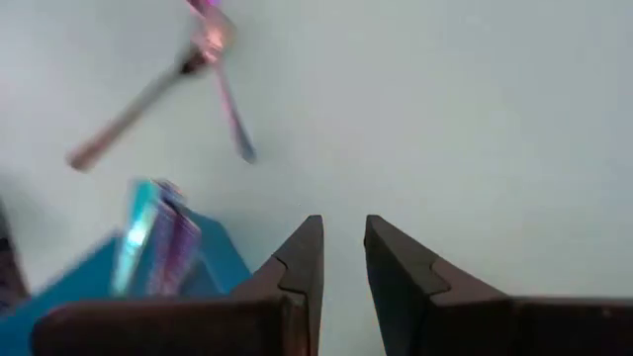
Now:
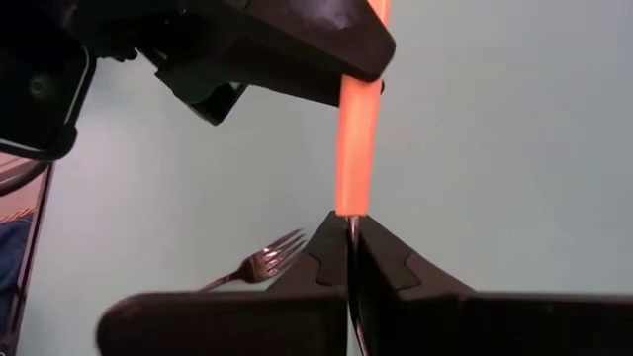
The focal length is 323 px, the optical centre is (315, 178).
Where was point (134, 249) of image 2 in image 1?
[72, 87]
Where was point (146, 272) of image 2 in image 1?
[93, 100]
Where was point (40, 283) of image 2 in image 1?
out of view
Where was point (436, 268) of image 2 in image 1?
on the gripper
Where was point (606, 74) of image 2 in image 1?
out of view
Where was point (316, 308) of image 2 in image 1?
on the gripper
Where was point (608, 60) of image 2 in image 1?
out of view
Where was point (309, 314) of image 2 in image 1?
on the gripper
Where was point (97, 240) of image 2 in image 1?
[30, 93]
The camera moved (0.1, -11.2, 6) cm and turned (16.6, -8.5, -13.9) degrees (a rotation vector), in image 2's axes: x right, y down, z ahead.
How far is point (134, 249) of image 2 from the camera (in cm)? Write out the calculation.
In image 1: (72, 87)
Lens distortion: small
With the camera's turn undone = (72, 87) rotated by (-16.6, 8.5, 13.9) degrees = (164, 143)
Shift in y = 143 − 249 = -106 px
Pixels from centre = 143 − 178 = -35 px
Depth = (focal length × move down − pixels from centre × move ahead) ÷ shift = (323 × (-11.2) − (-35) × 6) ÷ (-106) = (-3617.6 − (-210)) ÷ (-106) = -3407.6 ÷ (-106) = 32.1 cm
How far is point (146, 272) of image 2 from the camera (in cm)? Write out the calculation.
In image 1: (93, 100)
Lens distortion: small
With the camera's turn undone = (93, 100) rotated by (-16.6, 8.5, 13.9) degrees = (176, 157)
Shift in y = 157 − 272 = -115 px
Pixels from centre = 157 − 178 = -21 px
Depth = (focal length × move down − pixels from centre × move ahead) ÷ shift = (323 × (-11.2) − (-21) × 6) ÷ (-115) = (-3617.6 − (-126)) ÷ (-115) = -3491.6 ÷ (-115) = 30.4 cm
